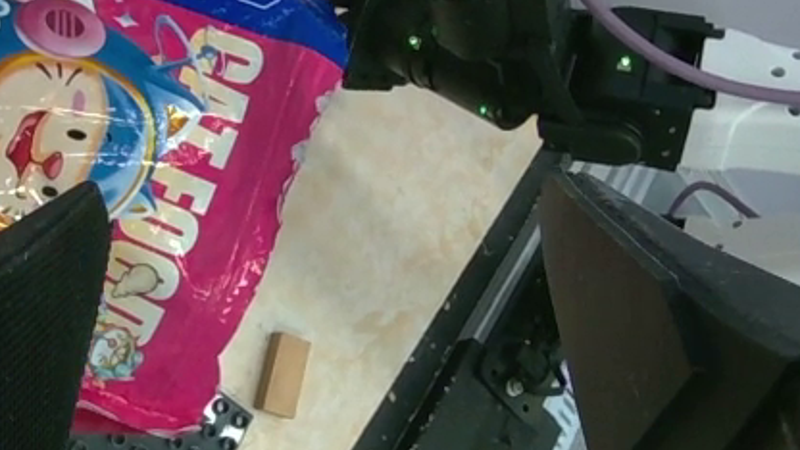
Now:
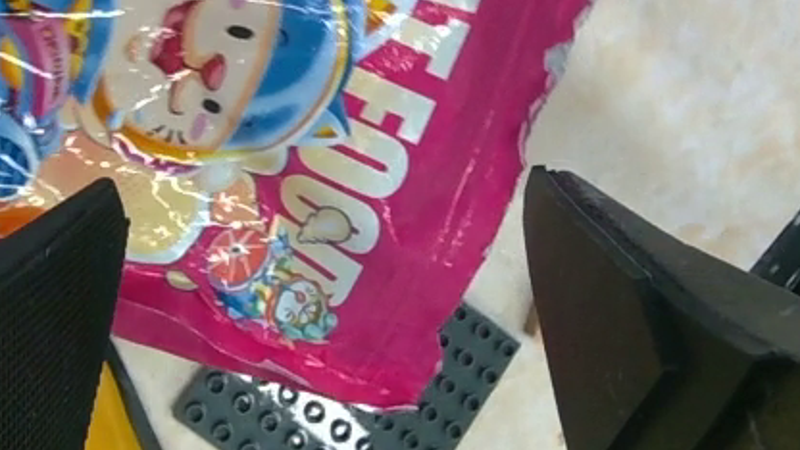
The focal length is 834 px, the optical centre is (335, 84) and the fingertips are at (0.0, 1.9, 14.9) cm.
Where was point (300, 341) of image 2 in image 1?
[111, 380]
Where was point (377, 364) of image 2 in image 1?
[170, 395]
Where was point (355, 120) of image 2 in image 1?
[159, 199]
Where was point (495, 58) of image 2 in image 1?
[257, 153]
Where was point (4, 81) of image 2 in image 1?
out of view
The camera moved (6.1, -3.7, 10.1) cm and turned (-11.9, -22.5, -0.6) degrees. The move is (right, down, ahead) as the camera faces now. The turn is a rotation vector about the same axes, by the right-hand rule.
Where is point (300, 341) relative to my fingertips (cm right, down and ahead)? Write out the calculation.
In image 1: (111, 380)
Lens distortion: small
Without the rotation = (111, 380) rotated by (11.9, 22.5, 0.6) degrees = (446, 189)
Shift in y = 189 - 341 = -152 px
Pixels from centre = 189 - 84 = 105 px
Depth = (focal length × move down - pixels from centre × move ahead) / shift = (834 × (-3.7) - 105 × 10.1) / (-152) = (-3085.8 - 1060.5) / (-152) = -4146.3 / (-152) = 27.3 cm
Right of the camera = (x - centre x) × depth / focal length = (300 - 335) × 27.3 / 834 = -1.1 cm
Down from the camera = (y - centre y) × depth / focal length = (341 - 84) × 27.3 / 834 = 8.4 cm
From the fingertips = (right, down, depth) - fingertips = (-1.1, 8.4, 27.3) - (0.0, 1.9, 14.9) = (-1.1, 6.5, 12.4) cm
Between the fingers? no
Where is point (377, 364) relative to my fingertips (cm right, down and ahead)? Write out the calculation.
In image 1: (170, 395)
Lens distortion: small
Without the rotation = (170, 395) rotated by (11.9, 22.5, 0.6) degrees = (501, 208)
Shift in y = 208 - 364 = -156 px
Pixels from centre = 208 - 84 = 124 px
Depth = (focal length × move down - pixels from centre × move ahead) / shift = (834 × (-3.7) - 124 × 10.1) / (-156) = (-3085.8 - 1252.4) / (-156) = -4338.2 / (-156) = 27.8 cm
Right of the camera = (x - centre x) × depth / focal length = (377 - 335) × 27.8 / 834 = 1.4 cm
Down from the camera = (y - centre y) × depth / focal length = (364 - 84) × 27.8 / 834 = 9.3 cm
From the fingertips = (right, down, depth) - fingertips = (1.4, 9.3, 27.8) - (0.0, 1.9, 14.9) = (1.4, 7.4, 12.9) cm
Between the fingers? no
